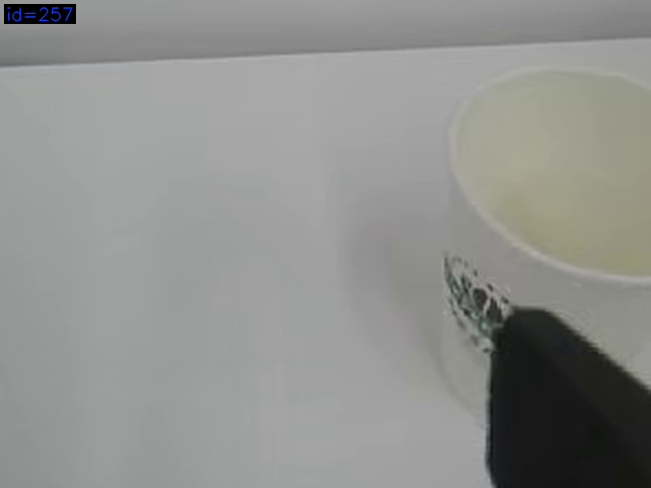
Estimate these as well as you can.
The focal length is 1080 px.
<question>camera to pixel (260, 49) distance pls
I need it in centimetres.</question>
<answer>55.7</answer>
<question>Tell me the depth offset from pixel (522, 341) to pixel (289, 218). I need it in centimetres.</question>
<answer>35.3</answer>
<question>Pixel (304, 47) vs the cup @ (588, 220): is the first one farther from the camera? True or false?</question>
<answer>true</answer>
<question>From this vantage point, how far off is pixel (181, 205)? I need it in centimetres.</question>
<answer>46.6</answer>
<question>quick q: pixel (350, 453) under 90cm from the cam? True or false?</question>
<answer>true</answer>
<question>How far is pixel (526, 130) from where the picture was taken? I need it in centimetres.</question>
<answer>38.2</answer>
